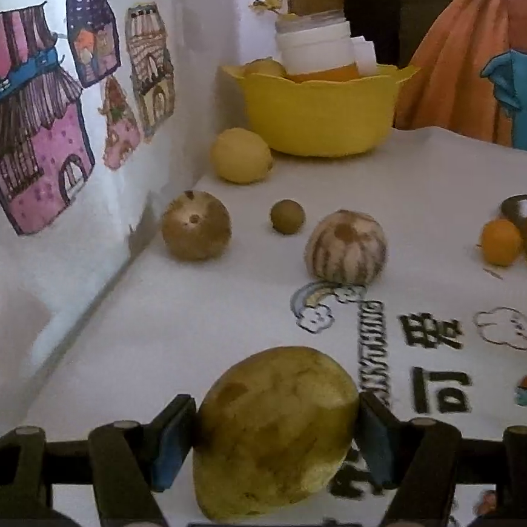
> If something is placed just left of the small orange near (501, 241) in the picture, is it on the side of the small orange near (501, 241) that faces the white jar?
Yes
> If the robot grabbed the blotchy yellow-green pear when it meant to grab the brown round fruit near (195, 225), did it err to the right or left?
Right
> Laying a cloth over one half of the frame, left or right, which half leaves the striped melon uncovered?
Left
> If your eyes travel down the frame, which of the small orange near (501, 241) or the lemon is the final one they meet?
The small orange
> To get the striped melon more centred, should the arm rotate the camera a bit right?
Yes
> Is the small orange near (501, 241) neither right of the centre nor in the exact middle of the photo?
No
